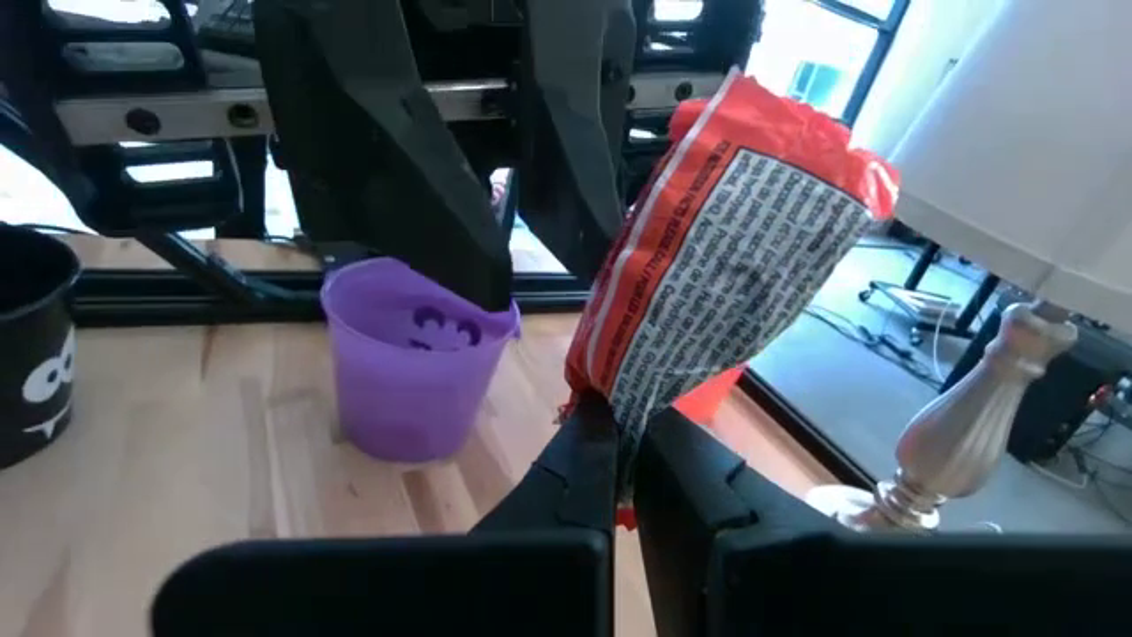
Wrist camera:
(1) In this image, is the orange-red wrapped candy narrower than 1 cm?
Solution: no
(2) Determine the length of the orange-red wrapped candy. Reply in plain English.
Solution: About 5.0 cm, I think.
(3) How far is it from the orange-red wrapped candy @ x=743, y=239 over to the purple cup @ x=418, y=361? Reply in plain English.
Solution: It comes to 33.9 cm.
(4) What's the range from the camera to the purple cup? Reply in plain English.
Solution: 39.4 cm from the camera.
